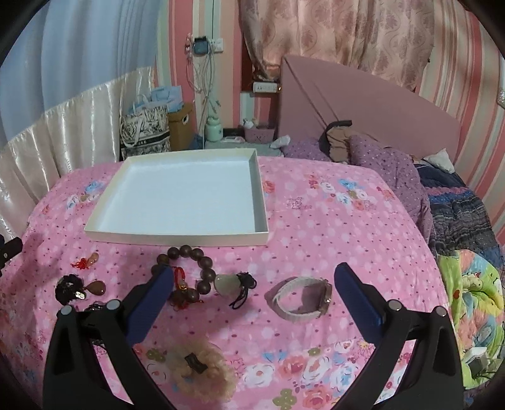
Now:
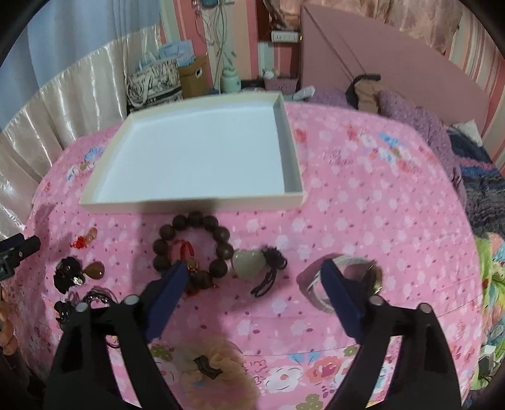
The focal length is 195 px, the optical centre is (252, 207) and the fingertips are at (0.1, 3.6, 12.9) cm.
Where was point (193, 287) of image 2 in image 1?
[183, 302]
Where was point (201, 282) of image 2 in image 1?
[190, 298]
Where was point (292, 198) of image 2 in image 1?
[260, 235]
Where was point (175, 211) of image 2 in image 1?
[168, 244]
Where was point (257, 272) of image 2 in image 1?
[233, 290]
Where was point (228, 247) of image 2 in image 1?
[211, 272]
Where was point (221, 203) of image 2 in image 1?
[205, 239]
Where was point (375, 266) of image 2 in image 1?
[326, 284]
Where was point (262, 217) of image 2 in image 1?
[237, 251]
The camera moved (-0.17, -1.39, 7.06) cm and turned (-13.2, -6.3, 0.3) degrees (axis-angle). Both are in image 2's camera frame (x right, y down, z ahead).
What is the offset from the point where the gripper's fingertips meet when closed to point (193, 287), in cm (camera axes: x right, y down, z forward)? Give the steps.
Same point in image 1: (183, 302)
Lens distortion: too large to triangulate
Depth by eye ≈ 18.2 cm
Right of the camera ≈ -6.1 cm
Down from the camera ≈ 8.3 cm
From the fingertips = (right, down, depth) - fingertips = (-6.1, 8.3, 18.2) - (0.1, 3.6, 12.9) = (-6.2, 4.7, 5.3) cm
If I closed now, would that point be between the fingertips? no
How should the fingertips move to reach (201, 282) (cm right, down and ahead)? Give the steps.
Same point in image 1: (190, 298)
Lens distortion: too large to triangulate
Depth by eye ≈ 17.9 cm
Right of the camera ≈ -5.1 cm
Down from the camera ≈ 7.5 cm
From the fingertips = (right, down, depth) - fingertips = (-5.1, 7.5, 17.9) - (0.1, 3.6, 12.9) = (-5.2, 3.9, 5.0) cm
If I closed now, would that point be between the fingertips? no
